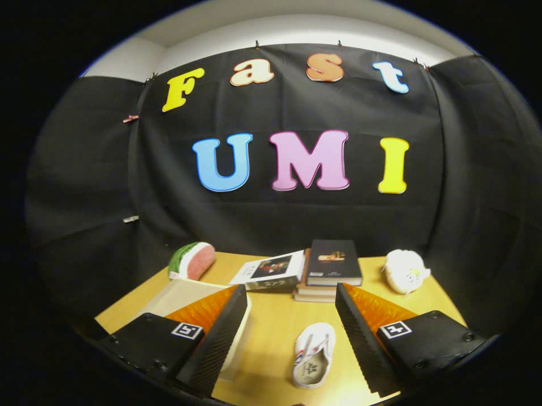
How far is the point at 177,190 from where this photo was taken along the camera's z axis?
0.96m

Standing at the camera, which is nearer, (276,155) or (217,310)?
(217,310)

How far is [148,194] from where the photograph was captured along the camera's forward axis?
1.02 metres

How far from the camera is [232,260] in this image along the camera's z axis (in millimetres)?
854

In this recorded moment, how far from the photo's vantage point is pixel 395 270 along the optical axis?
45.9cm

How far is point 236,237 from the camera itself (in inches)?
38.70

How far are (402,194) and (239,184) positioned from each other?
2.744 feet

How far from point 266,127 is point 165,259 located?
1102 millimetres

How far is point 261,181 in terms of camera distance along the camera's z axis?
897 millimetres

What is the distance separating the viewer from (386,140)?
2.371 ft

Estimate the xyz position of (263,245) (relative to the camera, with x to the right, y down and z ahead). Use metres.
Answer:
(-0.044, 0.259, 0.964)

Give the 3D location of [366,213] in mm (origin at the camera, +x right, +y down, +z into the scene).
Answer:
(466, 60, 826)

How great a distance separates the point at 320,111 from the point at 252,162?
1.441 ft

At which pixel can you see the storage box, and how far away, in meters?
(183, 294), 0.365 meters

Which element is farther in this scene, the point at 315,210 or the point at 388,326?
the point at 315,210

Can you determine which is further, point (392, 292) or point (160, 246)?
point (160, 246)

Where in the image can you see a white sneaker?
[314, 355]

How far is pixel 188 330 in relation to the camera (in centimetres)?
6.3

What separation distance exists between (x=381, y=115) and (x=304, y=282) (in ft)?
3.00
